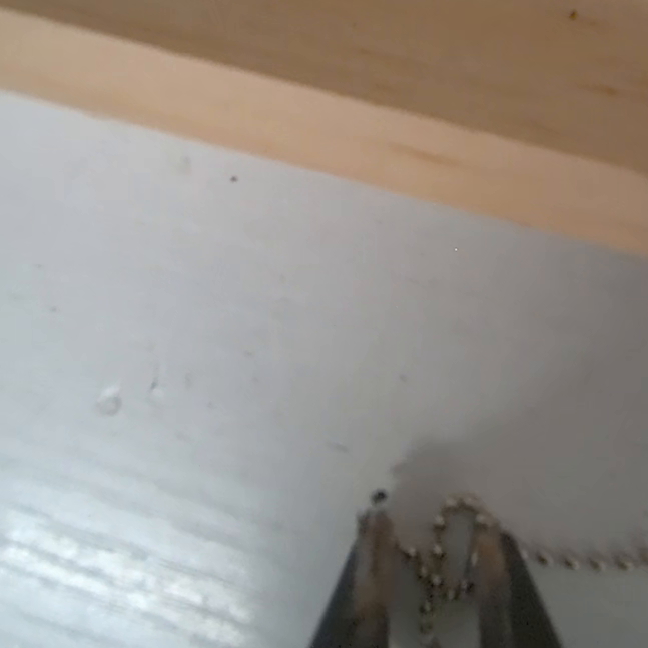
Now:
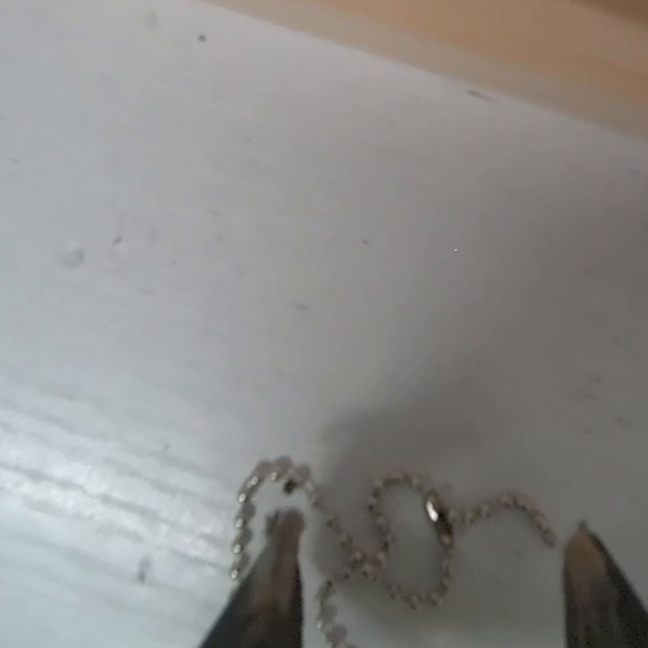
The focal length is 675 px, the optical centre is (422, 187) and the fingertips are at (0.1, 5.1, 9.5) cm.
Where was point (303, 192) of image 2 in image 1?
[339, 328]
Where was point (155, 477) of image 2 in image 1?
[194, 630]
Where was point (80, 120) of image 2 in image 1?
[114, 264]
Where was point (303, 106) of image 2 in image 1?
[336, 242]
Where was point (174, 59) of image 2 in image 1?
[207, 202]
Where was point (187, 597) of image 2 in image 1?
out of view
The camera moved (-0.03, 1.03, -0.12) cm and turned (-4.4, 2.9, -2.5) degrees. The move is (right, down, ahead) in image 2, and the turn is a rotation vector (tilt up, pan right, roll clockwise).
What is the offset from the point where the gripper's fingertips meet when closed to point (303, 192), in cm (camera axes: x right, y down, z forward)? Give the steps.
Match in image 1: (339, 328)
Lens distortion: small, but non-square pixels can throw off triangulation
Depth ≈ 10.0 cm
Right of the camera = (x - centre x) × depth / focal length = (303 - 422) × 10.0 / 675 = -1.8 cm
Down from the camera = (y - centre y) × depth / focal length = (192 - 187) × 10.0 / 675 = 0.1 cm
Offset = (right, down, depth) - fingertips = (-1.8, 0.1, 10.0) - (0.1, 5.1, 9.5) = (-1.9, -5.0, 0.5) cm
Between the fingers? no
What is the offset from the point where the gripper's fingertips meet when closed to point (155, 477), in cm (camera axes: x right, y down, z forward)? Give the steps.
Match in image 1: (194, 630)
Lens distortion: small, but non-square pixels can throw off triangulation
Depth ≈ 10.2 cm
Right of the camera ≈ -4.0 cm
Down from the camera ≈ 4.1 cm
Offset = (right, down, depth) - fingertips = (-4.0, 4.1, 10.2) - (0.1, 5.1, 9.5) = (-4.1, -1.0, 0.7) cm
Between the fingers? maybe
